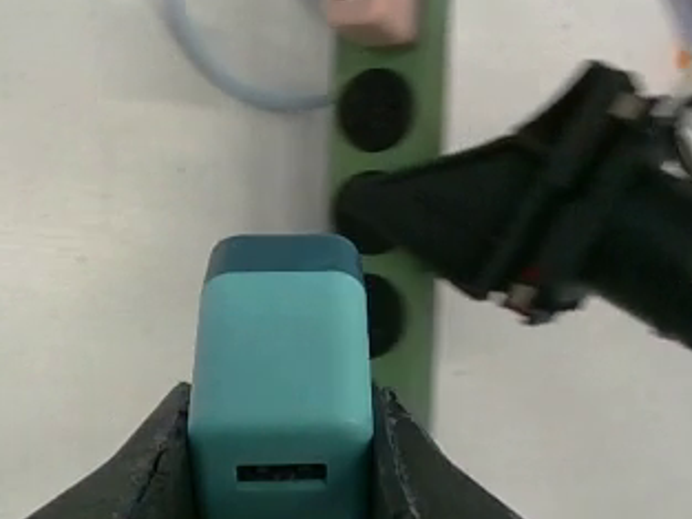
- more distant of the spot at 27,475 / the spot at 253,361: The spot at 27,475.
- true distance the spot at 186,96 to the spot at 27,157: 84 millimeters.
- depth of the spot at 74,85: 379 millimeters.
